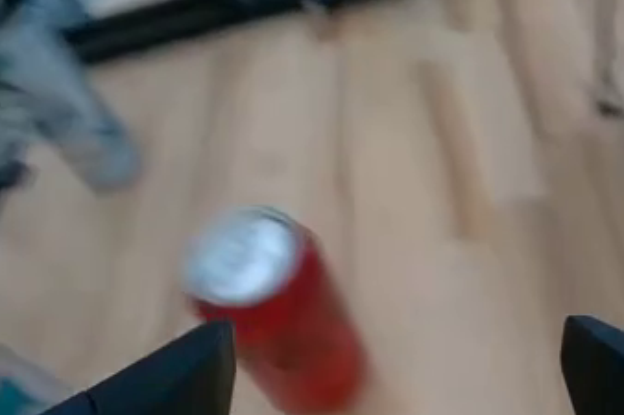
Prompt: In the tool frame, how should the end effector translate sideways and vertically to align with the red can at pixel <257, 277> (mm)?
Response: 50 to the left, 51 down

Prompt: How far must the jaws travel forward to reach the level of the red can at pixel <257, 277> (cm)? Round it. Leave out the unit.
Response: 14

